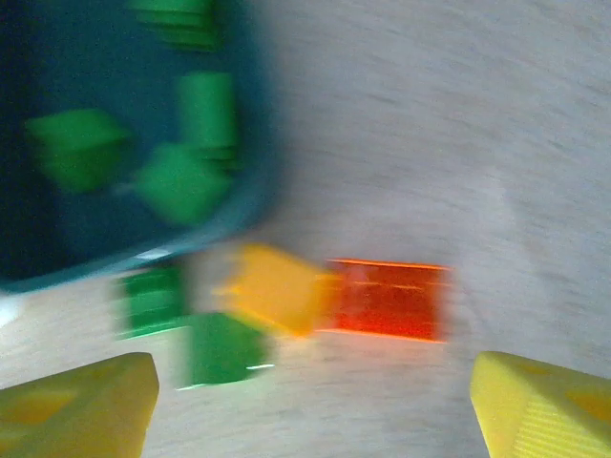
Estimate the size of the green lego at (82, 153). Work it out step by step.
Actual span ≈ 4.6 cm
Edges: (72, 109), (91, 190)
Apparent span = √((91 - 72)² + (190 - 109)²) = 83 px
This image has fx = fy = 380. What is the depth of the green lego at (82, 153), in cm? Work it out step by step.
Distance from the camera = focal length · actual span / apparent span = 380 · 4.6 / 83 = 21.1 cm
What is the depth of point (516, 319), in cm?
16.7
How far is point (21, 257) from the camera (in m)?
0.182
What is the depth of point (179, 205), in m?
0.190
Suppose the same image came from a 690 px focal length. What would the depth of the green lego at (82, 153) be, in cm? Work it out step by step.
Distance from the camera = focal length · actual span / apparent span = 690 · 4.6 / 83 = 38.2 cm
